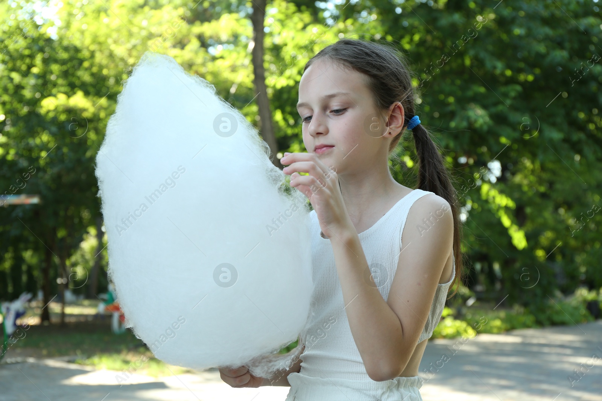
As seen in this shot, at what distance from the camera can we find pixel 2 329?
984 centimetres

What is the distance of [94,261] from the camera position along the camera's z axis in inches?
888

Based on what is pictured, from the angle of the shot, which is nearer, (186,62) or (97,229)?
(186,62)

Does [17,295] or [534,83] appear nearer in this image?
[534,83]

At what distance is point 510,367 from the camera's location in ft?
27.8

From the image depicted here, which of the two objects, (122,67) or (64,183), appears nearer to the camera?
(122,67)

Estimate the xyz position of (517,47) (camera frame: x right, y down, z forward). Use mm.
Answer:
(3452, -2440, 8484)

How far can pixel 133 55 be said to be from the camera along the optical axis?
30.8 ft

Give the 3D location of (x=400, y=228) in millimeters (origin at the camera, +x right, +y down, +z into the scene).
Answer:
(244, 68, 1296)

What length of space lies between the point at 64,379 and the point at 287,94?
526cm

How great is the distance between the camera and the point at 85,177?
11258mm

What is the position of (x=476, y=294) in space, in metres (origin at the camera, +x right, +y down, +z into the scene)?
(7.98, 4.27, 24.20)

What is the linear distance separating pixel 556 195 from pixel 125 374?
13954 millimetres

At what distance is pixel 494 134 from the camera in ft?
28.3

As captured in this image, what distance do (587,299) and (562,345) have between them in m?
7.65

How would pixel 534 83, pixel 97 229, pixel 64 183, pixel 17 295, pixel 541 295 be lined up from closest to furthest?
pixel 534 83, pixel 64 183, pixel 541 295, pixel 97 229, pixel 17 295

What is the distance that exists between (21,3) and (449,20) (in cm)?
758

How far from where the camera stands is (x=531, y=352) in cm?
993

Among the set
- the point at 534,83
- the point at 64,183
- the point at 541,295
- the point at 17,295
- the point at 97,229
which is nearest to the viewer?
the point at 534,83

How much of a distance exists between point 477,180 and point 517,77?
193 cm

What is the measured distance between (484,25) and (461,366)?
548 cm

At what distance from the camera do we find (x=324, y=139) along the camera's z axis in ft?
4.19

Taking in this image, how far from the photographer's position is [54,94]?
10.0 metres
